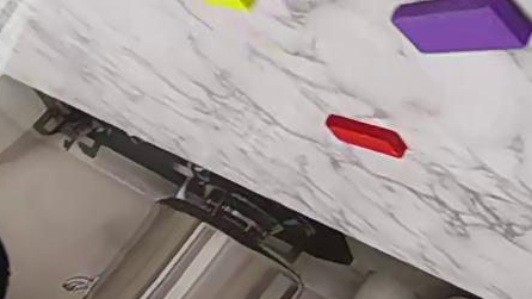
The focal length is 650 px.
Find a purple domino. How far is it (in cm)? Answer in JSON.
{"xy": [466, 23], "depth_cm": 20.1}
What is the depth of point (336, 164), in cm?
46.2
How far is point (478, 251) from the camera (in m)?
0.462
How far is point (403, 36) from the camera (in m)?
0.244
